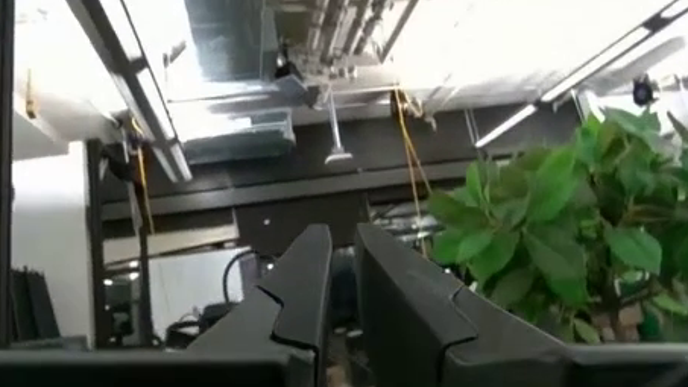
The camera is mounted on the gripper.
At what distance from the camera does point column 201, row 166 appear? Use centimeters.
Looks like 487.0 centimeters.

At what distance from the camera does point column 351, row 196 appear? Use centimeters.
That's 491.2 centimeters.

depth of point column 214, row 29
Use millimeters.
Estimated at 2933 millimeters.

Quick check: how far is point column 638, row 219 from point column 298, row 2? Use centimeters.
About 313.2 centimeters apart.

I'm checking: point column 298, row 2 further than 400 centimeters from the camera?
no

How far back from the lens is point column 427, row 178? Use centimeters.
About 497.4 centimeters from the camera.

